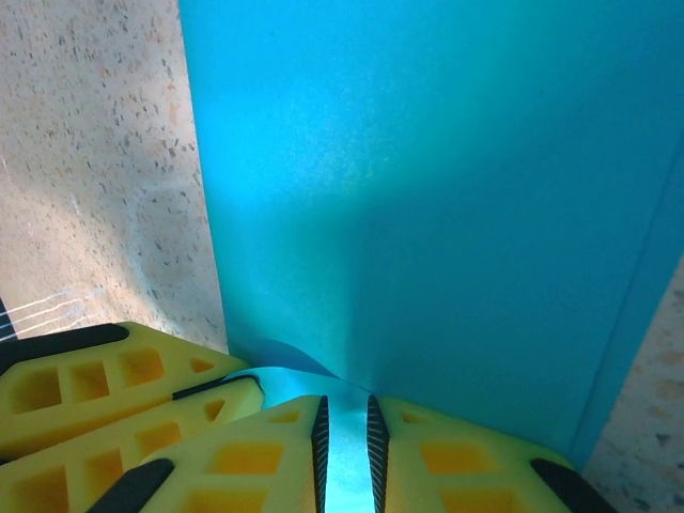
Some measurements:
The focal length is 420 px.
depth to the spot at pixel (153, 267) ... 15.4 centimetres
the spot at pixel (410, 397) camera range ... 8.4 centimetres
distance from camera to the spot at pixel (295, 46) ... 7.4 centimetres
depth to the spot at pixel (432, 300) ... 7.2 centimetres
